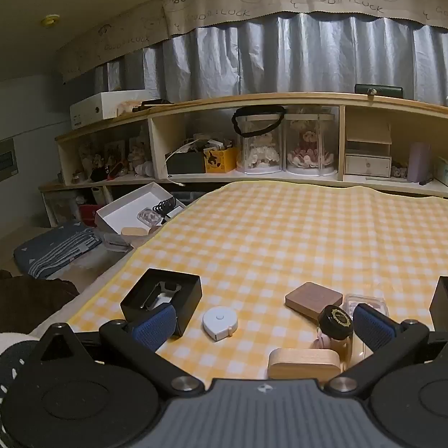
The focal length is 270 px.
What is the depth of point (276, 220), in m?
0.659
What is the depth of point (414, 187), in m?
0.772
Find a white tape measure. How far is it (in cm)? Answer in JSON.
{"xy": [220, 322], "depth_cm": 36.7}
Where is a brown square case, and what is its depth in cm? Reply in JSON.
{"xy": [313, 299], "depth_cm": 40.8}
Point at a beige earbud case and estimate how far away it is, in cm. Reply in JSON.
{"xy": [303, 363], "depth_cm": 28.2}
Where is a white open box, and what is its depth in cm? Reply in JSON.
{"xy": [135, 209], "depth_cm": 86.9}
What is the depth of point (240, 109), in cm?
87.1
